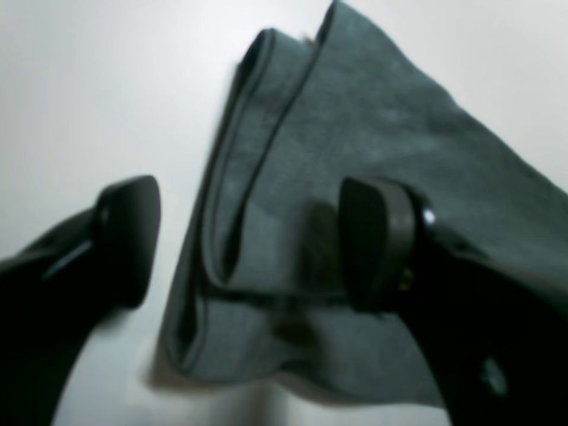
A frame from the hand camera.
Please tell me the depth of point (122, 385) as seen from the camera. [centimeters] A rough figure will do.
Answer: about 11 cm
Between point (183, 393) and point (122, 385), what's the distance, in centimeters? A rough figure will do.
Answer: about 2 cm
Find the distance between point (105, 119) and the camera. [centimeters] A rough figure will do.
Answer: about 11 cm
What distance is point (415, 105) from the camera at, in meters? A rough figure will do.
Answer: about 0.15 m
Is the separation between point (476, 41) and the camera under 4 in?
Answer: no
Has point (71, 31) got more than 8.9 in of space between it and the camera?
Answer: no
